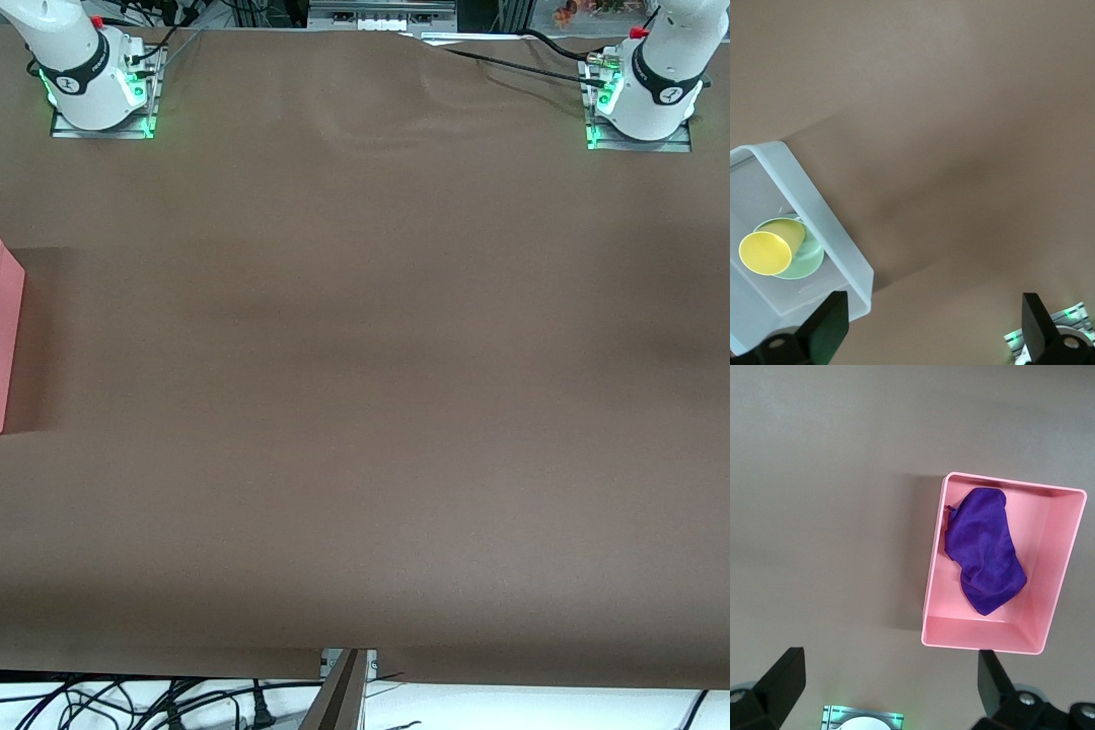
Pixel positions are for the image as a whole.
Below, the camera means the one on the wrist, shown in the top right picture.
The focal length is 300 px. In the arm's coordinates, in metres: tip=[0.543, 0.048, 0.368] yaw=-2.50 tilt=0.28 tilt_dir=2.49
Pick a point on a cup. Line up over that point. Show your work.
Cup: at (766, 252)
Spot straight below the gripper: (930, 146)
Offset right in the image ≈ -0.245 m
Offset up in the image ≈ -0.117 m
Image right, in the arm's axes = (cos(yaw), sin(yaw)) = (cos(-2.50), sin(-2.50)) = (-0.801, -0.598)
Image up, in the arm's axes = (-sin(yaw), cos(yaw)) = (0.598, -0.801)
Move = offset right · image right + offset up · image up = -0.245 · (-0.801, -0.598) + (-0.117) · (0.598, -0.801) = (0.126, 0.240) m
New position = tip + move = (0.543, 0.048) + (0.126, 0.240) = (0.669, 0.288) m
Length of the move = √(0.126² + 0.240²) = 0.271 m
Lined up to begin with (within 0.02 m)? 0.271 ≥ 0.02, so no
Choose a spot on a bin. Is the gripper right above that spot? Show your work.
Bin: at (811, 209)
Spot straight below the gripper: (930, 146)
Offset right in the image ≈ -0.184 m
Offset up in the image ≈ -0.068 m
Image right, in the arm's axes = (cos(yaw), sin(yaw)) = (cos(-2.50), sin(-2.50)) = (-0.801, -0.598)
Image up, in the arm's axes = (-sin(yaw), cos(yaw)) = (0.598, -0.801)
Move = offset right · image right + offset up · image up = -0.184 · (-0.801, -0.598) + (-0.068) · (0.598, -0.801) = (0.107, 0.165) m
New position = tip + move = (0.543, 0.048) + (0.107, 0.165) = (0.650, 0.213) m
Length of the move = √(0.107² + 0.165²) = 0.197 m
Lined up (within 0.02 m)? 0.197 ≥ 0.02, so no
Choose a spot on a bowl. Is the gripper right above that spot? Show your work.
Bowl: at (806, 262)
Spot straight below the gripper: (930, 146)
Offset right in the image ≈ -0.228 m
Offset up in the image ≈ -0.184 m
Image right, in the arm's axes = (cos(yaw), sin(yaw)) = (cos(-2.50), sin(-2.50)) = (-0.801, -0.598)
Image up, in the arm's axes = (-sin(yaw), cos(yaw)) = (0.598, -0.801)
Move = offset right · image right + offset up · image up = -0.228 · (-0.801, -0.598) + (-0.184) · (0.598, -0.801) = (0.073, 0.284) m
New position = tip + move = (0.543, 0.048) + (0.073, 0.284) = (0.616, 0.332) m
Length of the move = √(0.073² + 0.284²) = 0.293 m
Lined up (within 0.02 m)? 0.293 ≥ 0.02, so no
